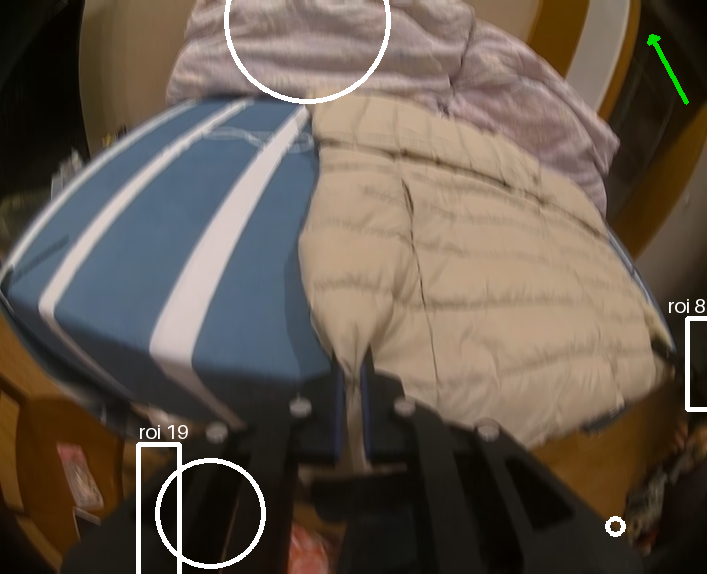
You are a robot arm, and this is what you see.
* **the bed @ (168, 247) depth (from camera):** 15.7 cm
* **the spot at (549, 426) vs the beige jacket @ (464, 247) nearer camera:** the spot at (549, 426)
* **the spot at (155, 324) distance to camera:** 12.2 cm
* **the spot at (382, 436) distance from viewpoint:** 6.8 cm
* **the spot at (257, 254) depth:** 16.9 cm
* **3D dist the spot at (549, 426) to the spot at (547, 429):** 0.2 cm
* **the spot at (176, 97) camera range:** 38.9 cm
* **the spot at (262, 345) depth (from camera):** 13.1 cm
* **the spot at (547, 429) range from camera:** 12.2 cm
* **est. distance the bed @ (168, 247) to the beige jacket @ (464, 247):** 21.4 cm
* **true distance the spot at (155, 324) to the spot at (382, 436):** 13.2 cm
